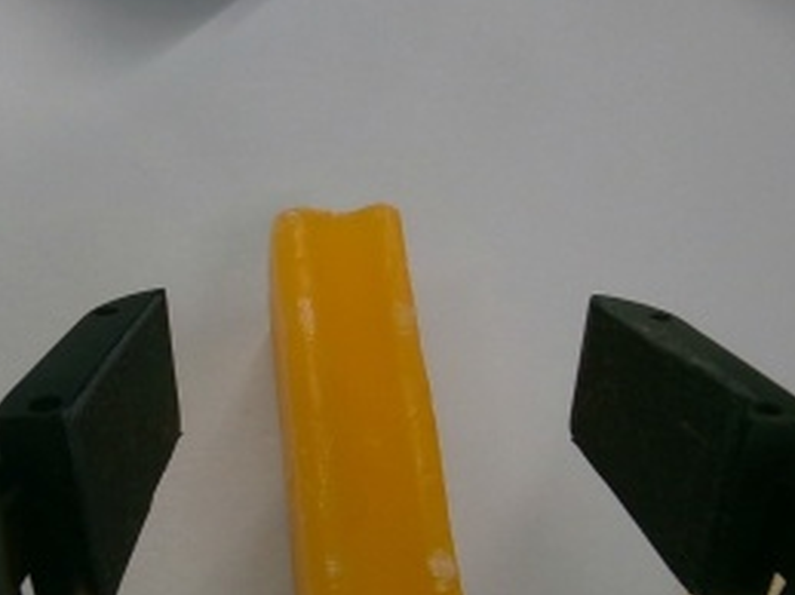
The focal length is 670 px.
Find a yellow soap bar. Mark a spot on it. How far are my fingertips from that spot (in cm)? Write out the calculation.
Where the fingertips would meet: pixel (361, 327), depth ≈ 10.8 cm
Yellow soap bar: pixel (379, 590), depth ≈ 12.1 cm
Forward = object depth - fingertip depth = 12.1 - 10.8 = 1.3 cm
Right of the fingertips ≈ 0.4 cm
Down from the fingertips ≈ 4.7 cm
Distance = sqrt(forward^2 + right^2 + down^2) = sqrt(1.3^2 + 0.4^2 + 4.7^2) = 4.9 cm
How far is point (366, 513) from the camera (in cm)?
12.6
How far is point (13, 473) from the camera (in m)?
0.074
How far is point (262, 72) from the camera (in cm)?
23.8
